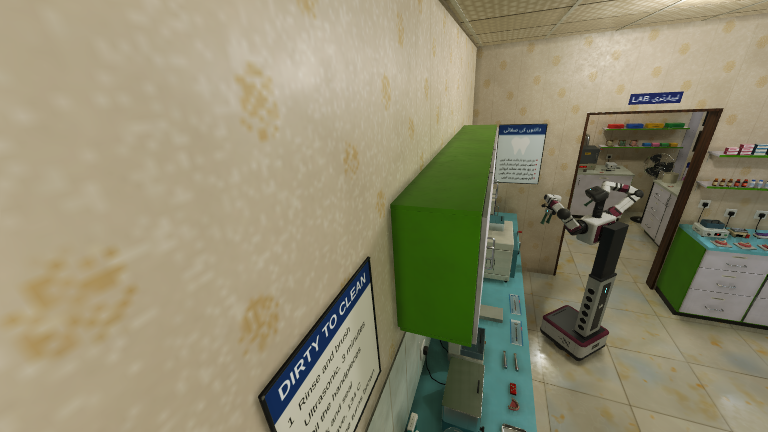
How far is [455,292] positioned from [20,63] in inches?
38.73

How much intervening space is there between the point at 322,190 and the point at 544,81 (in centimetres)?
333.1

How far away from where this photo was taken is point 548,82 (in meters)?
2.98

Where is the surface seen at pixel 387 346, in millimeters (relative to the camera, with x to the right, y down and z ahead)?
(13, 479, 1042)

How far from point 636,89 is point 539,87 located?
2.792 ft

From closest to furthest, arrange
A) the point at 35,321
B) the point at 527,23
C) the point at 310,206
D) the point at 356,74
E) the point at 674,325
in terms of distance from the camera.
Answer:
1. the point at 35,321
2. the point at 310,206
3. the point at 356,74
4. the point at 527,23
5. the point at 674,325

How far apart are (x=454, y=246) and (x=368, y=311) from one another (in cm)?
33.1

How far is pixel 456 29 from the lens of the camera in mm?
1804

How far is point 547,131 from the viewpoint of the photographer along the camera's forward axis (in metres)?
3.16

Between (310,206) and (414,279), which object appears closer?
(310,206)

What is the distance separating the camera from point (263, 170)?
411 mm

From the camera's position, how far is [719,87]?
255.5 centimetres

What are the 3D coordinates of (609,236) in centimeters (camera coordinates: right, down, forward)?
(173.3, 15.8, 218.3)

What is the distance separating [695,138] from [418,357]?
6.15 metres

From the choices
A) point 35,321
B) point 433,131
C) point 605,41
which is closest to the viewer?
point 35,321

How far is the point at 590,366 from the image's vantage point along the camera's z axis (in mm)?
2567

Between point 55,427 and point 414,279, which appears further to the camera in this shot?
point 414,279

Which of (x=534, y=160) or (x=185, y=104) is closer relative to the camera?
(x=185, y=104)

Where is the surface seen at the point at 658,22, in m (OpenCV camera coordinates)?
(2.303, -1.624, 2.383)

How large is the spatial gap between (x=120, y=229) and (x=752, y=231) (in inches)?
184.10

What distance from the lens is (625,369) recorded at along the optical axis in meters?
2.52

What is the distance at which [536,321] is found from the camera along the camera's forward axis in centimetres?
308.6

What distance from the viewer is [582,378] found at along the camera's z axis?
8.103ft
